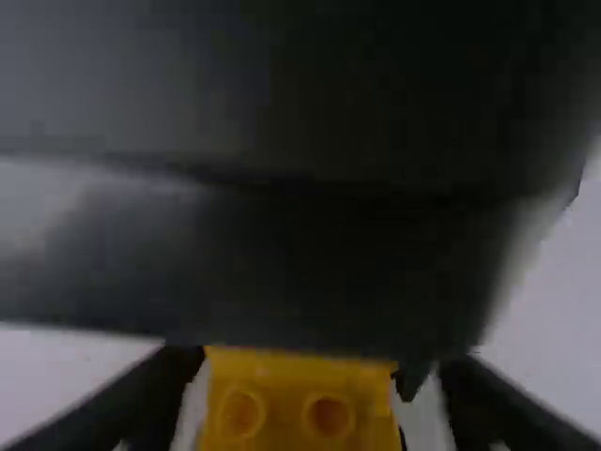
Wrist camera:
Measured from the camera, the yellow block seen at 276,401 is 8.5 cm away.
Laterally, the yellow block seen at 276,401 lies away from the gripper tips by 0.8 cm to the left.
